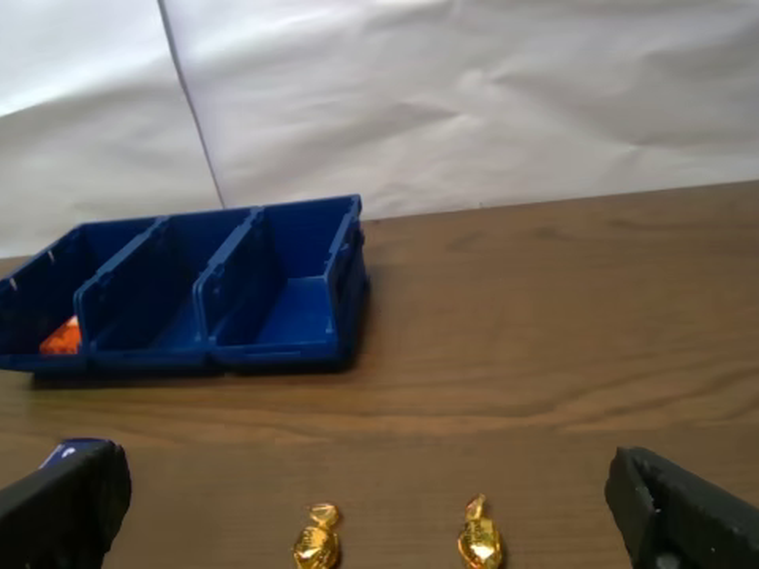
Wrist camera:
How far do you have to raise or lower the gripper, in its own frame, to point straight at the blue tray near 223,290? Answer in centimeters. 11.2 cm down.
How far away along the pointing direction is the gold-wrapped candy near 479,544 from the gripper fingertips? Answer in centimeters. 8.3 cm.
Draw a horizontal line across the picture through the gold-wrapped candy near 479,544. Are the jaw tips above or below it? Above.
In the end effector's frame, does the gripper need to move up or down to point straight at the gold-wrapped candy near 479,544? Down.
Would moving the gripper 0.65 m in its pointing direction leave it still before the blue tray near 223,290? Nope.
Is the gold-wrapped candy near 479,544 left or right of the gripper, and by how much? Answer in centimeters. 4.8 cm to the right.
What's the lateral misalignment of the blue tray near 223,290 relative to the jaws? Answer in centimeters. 11.9 cm to the left.
